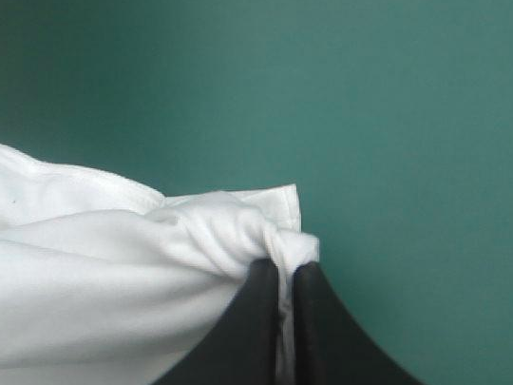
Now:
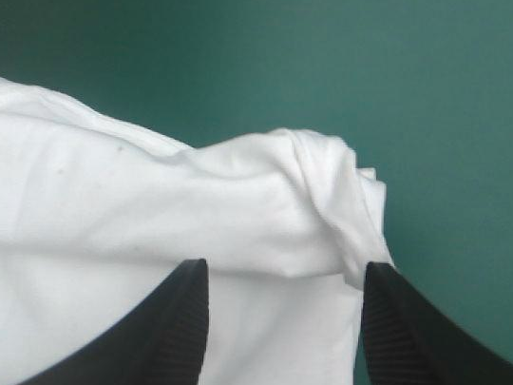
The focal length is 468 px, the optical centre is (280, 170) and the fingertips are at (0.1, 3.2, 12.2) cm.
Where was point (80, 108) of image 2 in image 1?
[20, 155]
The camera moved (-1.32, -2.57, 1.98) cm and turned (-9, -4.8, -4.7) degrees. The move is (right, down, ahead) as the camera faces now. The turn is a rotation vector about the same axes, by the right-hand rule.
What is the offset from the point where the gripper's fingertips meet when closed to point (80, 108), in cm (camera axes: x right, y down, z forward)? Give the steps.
Same point in image 1: (20, 155)
Lens distortion: small
Corrected for the turn = (20, 155) rotated by (9, 4.8, 4.7) degrees = (69, 63)
Shift in y = 63 - 108 = -45 px
Pixels from centre = 63 - 170 = -107 px
Depth = (focal length * move down - pixels from centre * move ahead) / shift = (468 * (-2.57) - (-107) * 1.98) / (-45) = (-1202.76 - (-211.86)) / (-45) = -990.9 / (-45) = 22.0 cm
Right of the camera = (x - centre x) * depth / focal length = (80 - 280) * 22.0 / 468 = -9.4 cm
Down from the camera = (y - centre y) * depth / focal length = (108 - 170) * 22.0 / 468 = -2.9 cm
Offset = (right, down, depth) - fingertips = (-9.4, -2.9, 22.0) - (0.1, 3.2, 12.2) = (-9.5, -6.1, 9.8) cm
Between the fingers? no
